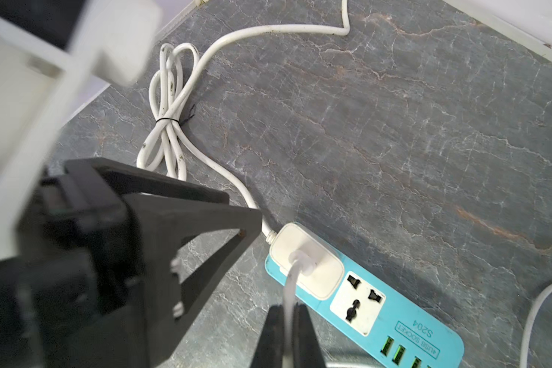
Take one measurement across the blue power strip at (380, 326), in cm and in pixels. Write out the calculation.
True span ~ 4.4 cm
Edges: (364, 350), (403, 296)
Apparent span = sqrt((403 - 364)**2 + (350 - 296)**2) = 67 px
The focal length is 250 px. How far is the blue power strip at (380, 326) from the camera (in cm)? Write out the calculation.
Depth = focal length * true span / apparent span = 250 * 4.4 / 67 = 16.4 cm
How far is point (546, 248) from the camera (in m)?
0.215
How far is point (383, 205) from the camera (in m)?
0.242
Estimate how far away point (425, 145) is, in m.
0.253
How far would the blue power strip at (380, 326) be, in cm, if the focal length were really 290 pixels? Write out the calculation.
Depth = focal length * true span / apparent span = 290 * 4.4 / 67 = 19.0 cm
